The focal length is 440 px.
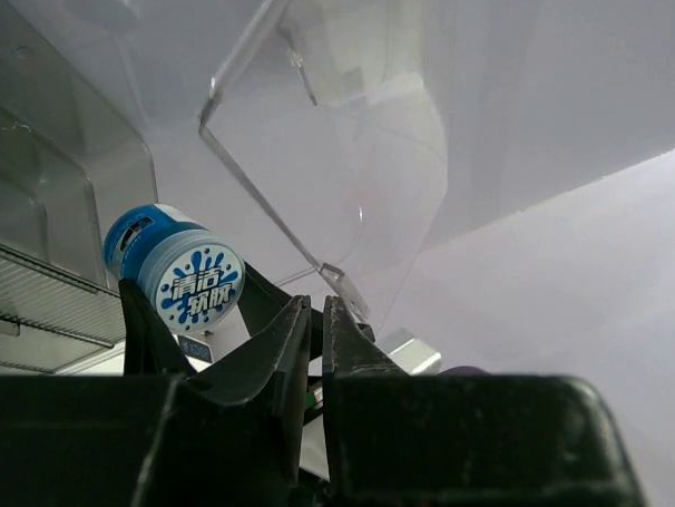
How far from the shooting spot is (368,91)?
0.414 metres

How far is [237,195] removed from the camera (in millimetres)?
484

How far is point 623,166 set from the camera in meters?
0.807

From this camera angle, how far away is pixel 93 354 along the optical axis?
1.033 feet

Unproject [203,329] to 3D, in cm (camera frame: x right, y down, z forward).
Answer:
(-8.7, 4.9, 28.1)

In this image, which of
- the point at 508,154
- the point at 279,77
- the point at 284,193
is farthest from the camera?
the point at 508,154

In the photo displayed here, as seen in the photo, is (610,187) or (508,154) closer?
(508,154)

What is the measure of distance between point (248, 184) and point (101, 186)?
0.142m

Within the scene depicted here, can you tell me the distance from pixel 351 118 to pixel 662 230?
0.646 metres

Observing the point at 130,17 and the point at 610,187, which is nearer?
the point at 130,17

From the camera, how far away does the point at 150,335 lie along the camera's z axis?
8.99 inches

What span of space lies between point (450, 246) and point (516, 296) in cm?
14.5

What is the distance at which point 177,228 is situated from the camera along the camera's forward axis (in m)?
0.263

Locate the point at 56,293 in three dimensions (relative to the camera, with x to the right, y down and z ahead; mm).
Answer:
(-156, 22, 239)

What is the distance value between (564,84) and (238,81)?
42.5 cm

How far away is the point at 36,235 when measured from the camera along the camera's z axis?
39.0 centimetres

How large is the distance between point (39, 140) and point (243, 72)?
0.176 meters

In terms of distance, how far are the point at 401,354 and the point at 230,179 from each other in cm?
32.9

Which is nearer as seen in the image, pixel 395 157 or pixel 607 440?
pixel 607 440

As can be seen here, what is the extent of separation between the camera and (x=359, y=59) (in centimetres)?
37.9

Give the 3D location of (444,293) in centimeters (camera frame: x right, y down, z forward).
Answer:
(19.1, 7.1, 77.8)

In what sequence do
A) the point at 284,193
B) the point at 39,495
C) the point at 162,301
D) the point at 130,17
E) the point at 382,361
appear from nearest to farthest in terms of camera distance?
the point at 39,495, the point at 382,361, the point at 162,301, the point at 130,17, the point at 284,193

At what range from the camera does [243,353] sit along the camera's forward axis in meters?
0.093
